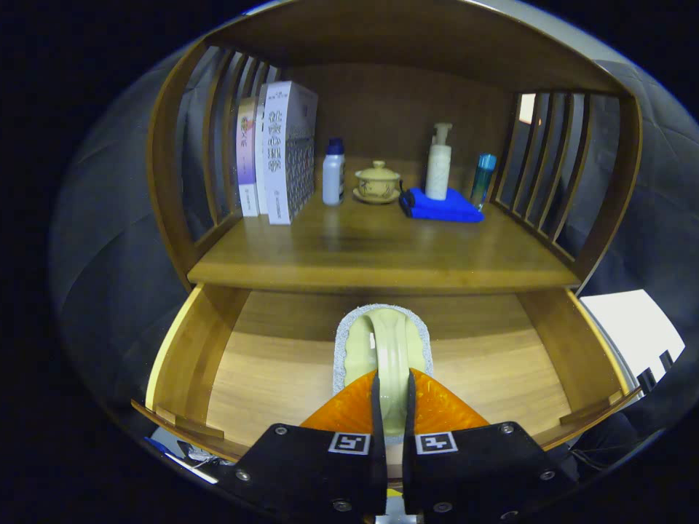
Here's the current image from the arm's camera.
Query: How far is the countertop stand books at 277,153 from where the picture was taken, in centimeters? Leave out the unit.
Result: 27.9
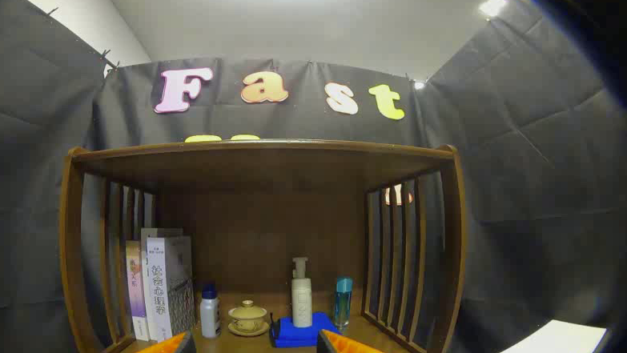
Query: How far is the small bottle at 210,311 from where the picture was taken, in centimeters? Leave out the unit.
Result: 40.6
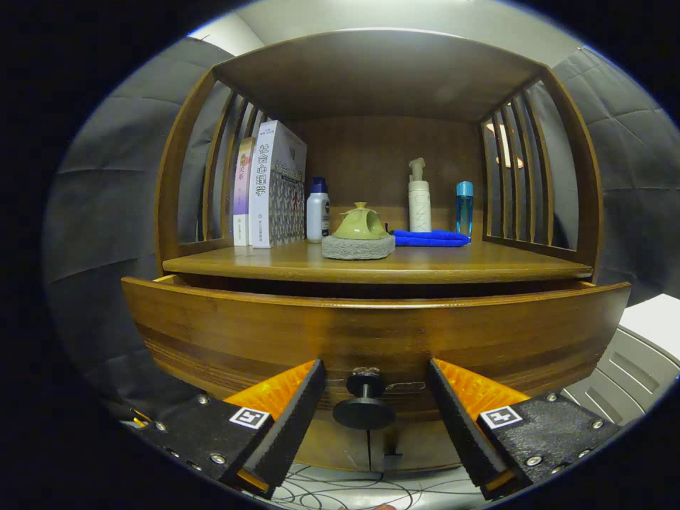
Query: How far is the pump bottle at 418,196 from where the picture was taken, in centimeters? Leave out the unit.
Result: 41.6
